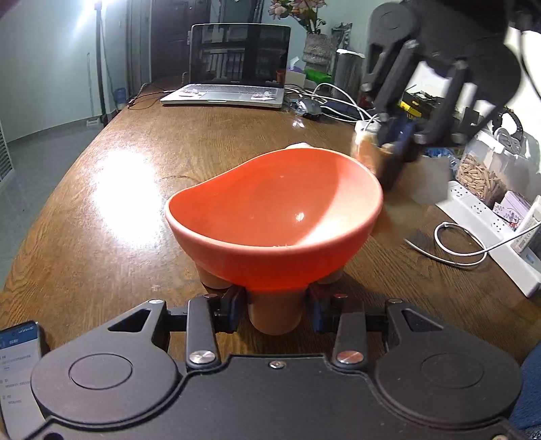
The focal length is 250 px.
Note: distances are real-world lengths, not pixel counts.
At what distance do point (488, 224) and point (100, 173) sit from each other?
0.529m

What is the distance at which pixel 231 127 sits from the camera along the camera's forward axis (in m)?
0.430

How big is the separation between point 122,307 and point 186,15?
14.317 ft

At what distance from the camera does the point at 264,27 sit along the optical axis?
58.5cm

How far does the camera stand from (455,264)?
0.221 meters

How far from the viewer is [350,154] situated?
0.397m

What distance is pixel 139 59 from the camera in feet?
9.245

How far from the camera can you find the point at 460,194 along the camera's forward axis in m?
0.288

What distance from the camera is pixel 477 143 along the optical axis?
31.1cm

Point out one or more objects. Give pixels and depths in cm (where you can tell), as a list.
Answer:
- wooden table [142,210]: 24.0 cm
- white cable [456,244]
- white power strip [487,216]: 25.4 cm
- open laptop [236,61]: 65.0 cm
- vase [316,47]: 83.2 cm
- phone [20,365]

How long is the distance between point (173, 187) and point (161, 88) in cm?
60.4

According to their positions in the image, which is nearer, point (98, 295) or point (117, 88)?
point (98, 295)

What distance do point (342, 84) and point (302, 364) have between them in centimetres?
66.0

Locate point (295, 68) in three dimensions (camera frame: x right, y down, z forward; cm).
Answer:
(6.4, -53.3, 75.1)

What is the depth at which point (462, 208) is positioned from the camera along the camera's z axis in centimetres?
27.0

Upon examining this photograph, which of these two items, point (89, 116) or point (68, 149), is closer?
point (68, 149)

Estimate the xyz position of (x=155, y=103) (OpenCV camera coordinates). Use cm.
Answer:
(-31.4, -31.0, 54.6)

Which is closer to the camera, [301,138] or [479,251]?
[479,251]
